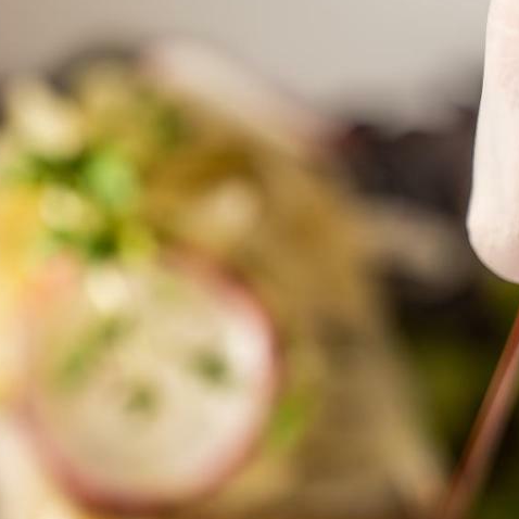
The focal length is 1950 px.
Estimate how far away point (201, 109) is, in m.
0.27
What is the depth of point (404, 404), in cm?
26.4
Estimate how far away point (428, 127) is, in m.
0.28
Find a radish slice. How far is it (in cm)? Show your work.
Pixel: (149, 382)
Endpoints: (51, 471), (245, 291)
Apparent span = √((245 - 51)² + (471 - 291)²) = 265 px
Real span ≈ 3.3 cm
Depth = focal length × real span / apparent span = 1950 × 3.3 / 265 = 24.3 cm
